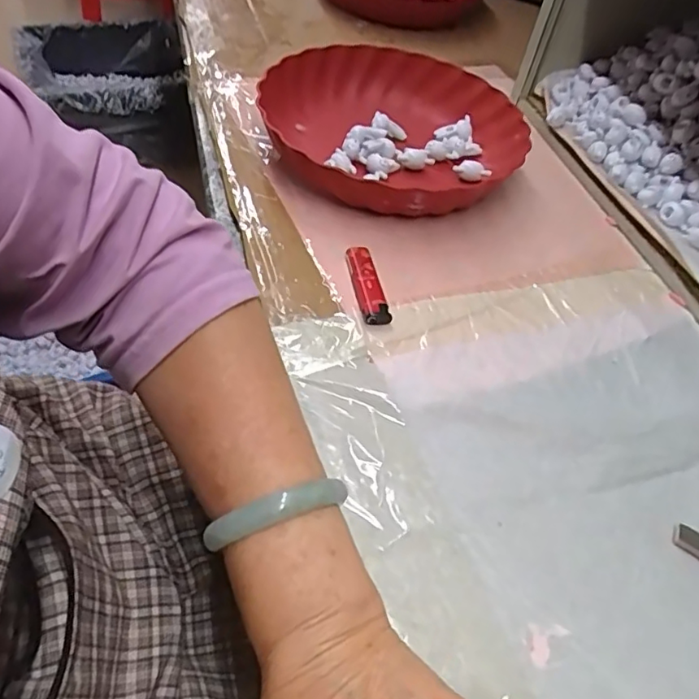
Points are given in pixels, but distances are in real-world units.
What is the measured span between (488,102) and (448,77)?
0.184ft

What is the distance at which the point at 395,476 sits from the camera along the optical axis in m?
0.32

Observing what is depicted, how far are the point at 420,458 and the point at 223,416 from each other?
132 mm

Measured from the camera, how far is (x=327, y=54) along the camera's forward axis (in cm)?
60.7

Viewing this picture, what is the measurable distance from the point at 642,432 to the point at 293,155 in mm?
336

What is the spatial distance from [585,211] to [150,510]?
1.534 feet

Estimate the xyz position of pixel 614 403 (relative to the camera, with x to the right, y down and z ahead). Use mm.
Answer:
(180, 37, 380)

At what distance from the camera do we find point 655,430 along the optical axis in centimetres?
37.0

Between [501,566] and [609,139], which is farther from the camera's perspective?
[609,139]

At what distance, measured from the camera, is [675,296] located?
468 mm

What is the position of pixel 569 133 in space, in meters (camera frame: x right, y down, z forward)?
(0.237, -0.233, 0.605)

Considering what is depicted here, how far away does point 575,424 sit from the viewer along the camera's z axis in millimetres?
360

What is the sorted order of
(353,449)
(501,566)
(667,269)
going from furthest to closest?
(667,269), (353,449), (501,566)

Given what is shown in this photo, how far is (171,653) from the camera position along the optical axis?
13.69 inches

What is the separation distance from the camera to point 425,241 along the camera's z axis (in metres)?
0.47

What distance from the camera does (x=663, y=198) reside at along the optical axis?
1.733ft

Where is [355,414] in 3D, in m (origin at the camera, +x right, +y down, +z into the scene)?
(0.004, 0.040, 0.348)

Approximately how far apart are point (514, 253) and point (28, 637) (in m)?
0.43

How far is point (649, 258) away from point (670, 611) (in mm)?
314

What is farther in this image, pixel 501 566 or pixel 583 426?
pixel 583 426

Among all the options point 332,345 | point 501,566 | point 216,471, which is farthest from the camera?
point 332,345

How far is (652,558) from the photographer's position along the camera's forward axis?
0.32 m

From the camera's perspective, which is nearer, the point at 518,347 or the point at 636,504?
the point at 636,504
